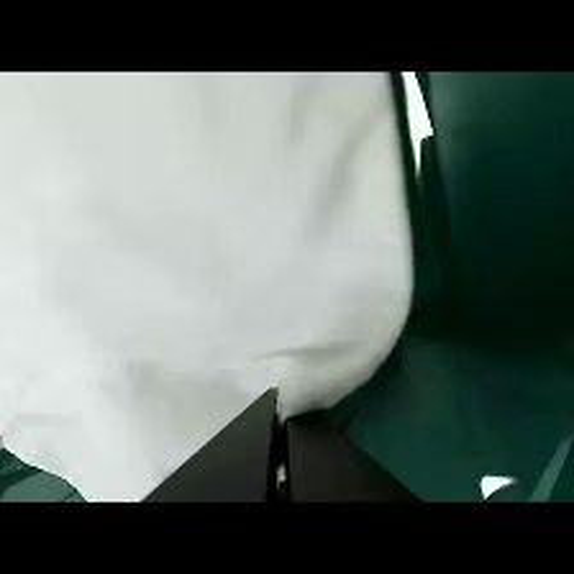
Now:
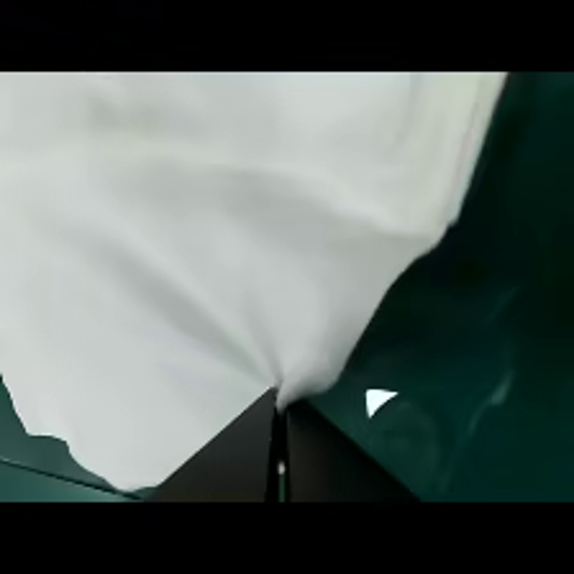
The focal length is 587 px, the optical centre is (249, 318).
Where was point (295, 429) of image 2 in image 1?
on the gripper
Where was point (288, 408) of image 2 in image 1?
on the gripper
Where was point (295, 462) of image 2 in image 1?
on the gripper
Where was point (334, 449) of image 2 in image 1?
on the gripper
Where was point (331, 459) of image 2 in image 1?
on the gripper
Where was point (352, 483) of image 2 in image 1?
on the gripper
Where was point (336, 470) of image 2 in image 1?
on the gripper
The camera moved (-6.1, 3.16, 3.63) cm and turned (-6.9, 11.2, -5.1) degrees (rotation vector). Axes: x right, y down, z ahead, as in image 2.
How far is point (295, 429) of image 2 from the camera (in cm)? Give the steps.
Same point in image 1: it moves with the camera, so can't triangulate
Depth ~ 13.5 cm
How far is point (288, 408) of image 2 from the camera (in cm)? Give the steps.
Same point in image 1: it moves with the camera, so can't triangulate
Depth ~ 14.8 cm
